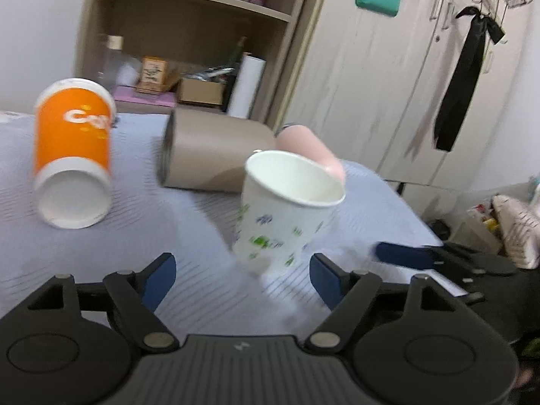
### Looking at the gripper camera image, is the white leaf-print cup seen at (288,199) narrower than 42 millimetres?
no

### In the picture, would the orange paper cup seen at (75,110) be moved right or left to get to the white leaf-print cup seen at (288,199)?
right

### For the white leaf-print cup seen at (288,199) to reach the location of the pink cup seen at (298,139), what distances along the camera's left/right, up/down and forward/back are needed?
right: 43 millimetres, up: 67 millimetres and forward: 172 millimetres

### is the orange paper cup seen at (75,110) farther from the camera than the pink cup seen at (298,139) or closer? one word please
closer

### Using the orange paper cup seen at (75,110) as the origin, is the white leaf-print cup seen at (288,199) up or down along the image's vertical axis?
down

